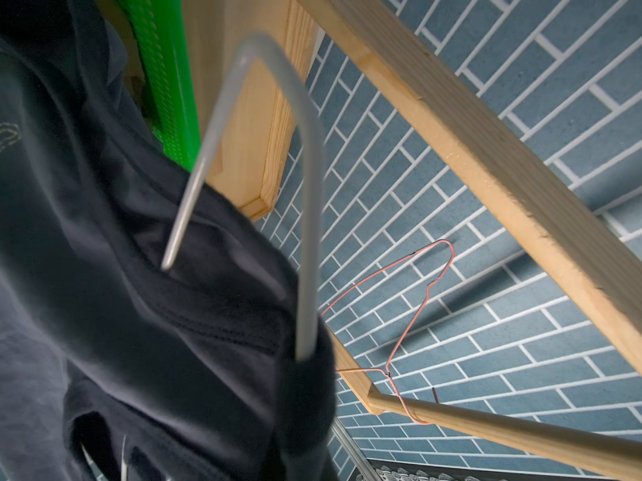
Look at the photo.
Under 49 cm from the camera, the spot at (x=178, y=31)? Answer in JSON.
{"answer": true}
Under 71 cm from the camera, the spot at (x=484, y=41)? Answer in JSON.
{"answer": true}
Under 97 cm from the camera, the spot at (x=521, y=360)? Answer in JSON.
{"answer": true}
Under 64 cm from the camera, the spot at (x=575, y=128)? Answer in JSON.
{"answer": true}
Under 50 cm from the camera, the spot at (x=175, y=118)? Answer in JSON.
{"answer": true}
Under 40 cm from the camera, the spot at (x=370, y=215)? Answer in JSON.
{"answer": false}
